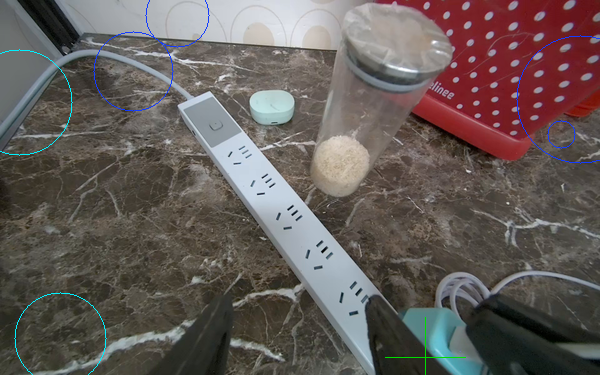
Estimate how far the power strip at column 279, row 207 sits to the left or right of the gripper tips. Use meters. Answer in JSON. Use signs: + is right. {"right_m": -0.017}
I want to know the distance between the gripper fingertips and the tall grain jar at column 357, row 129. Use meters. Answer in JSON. {"answer_m": 0.120}
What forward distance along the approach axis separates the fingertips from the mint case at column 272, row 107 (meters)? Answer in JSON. {"answer_m": 0.222}
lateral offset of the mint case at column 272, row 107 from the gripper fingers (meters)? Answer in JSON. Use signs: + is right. {"right_m": -0.032}
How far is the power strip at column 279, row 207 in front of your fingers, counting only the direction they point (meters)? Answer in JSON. {"answer_m": 0.110}
